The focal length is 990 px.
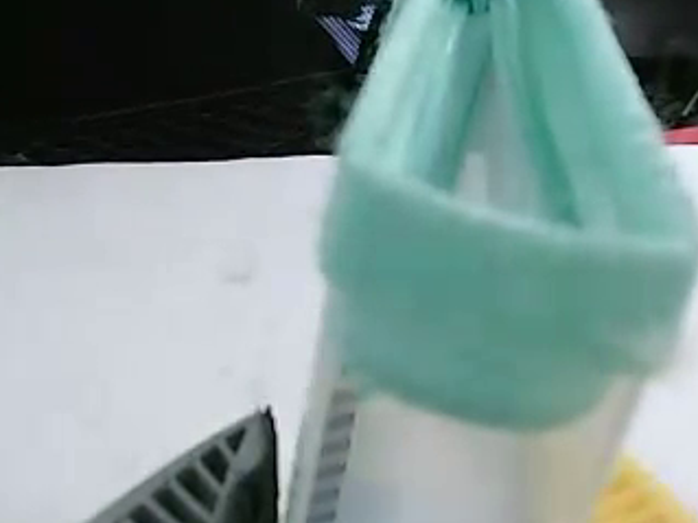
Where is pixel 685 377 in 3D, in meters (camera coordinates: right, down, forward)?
(0.150, 0.052, 0.443)

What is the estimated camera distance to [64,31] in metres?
0.666

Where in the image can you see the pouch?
(495, 283)

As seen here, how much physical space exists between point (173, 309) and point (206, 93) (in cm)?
36.0

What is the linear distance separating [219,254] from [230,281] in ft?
0.069

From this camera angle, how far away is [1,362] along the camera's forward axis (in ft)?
1.252

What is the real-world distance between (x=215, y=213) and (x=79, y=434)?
6.12 inches

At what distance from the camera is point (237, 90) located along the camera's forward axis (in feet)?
2.485

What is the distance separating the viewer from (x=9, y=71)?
0.675 m

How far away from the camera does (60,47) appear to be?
673mm

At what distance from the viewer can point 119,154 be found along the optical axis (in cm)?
70.4

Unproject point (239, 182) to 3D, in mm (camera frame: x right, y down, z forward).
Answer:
(-56, -40, 506)

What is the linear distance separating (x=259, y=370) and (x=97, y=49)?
377 mm

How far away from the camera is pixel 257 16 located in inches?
28.23

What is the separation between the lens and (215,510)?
113 millimetres
